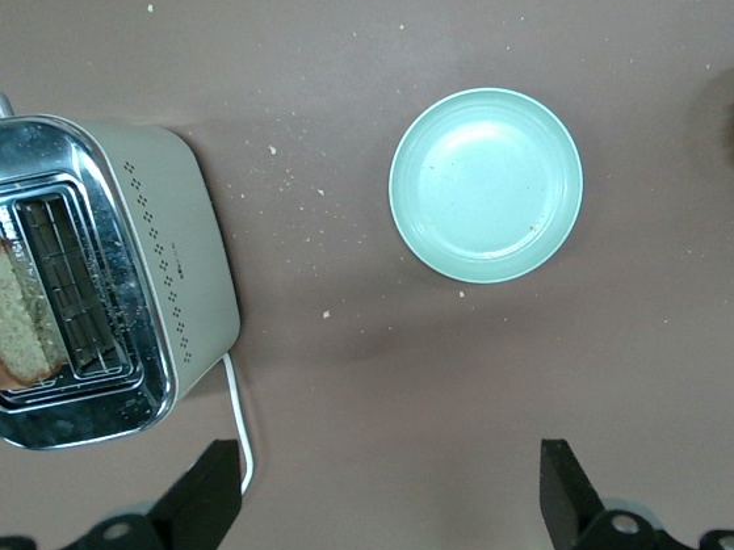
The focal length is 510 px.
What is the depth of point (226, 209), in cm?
53.9
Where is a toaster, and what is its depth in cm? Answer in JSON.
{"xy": [109, 229], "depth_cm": 36.0}
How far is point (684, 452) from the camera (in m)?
0.613
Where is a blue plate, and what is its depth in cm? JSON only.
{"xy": [486, 185], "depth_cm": 53.8}
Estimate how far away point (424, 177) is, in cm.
53.4
